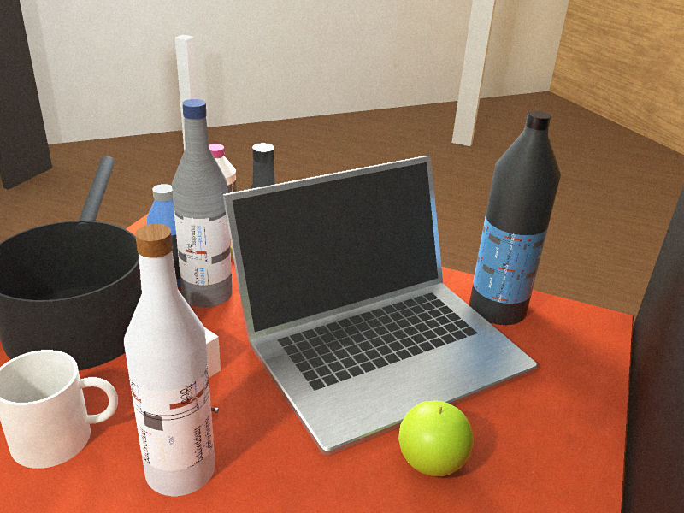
Order the mug seen at 51,417 and the pot seen at 70,274 by distance to the camera: which is closest? Answer: The mug
which of the laptop seen at 359,302 and the spot at pixel 330,422 does the camera see from farther away Answer: The laptop seen at 359,302
Depth reading at the bottle seen at 201,215, in cm? Answer: 90.2 cm
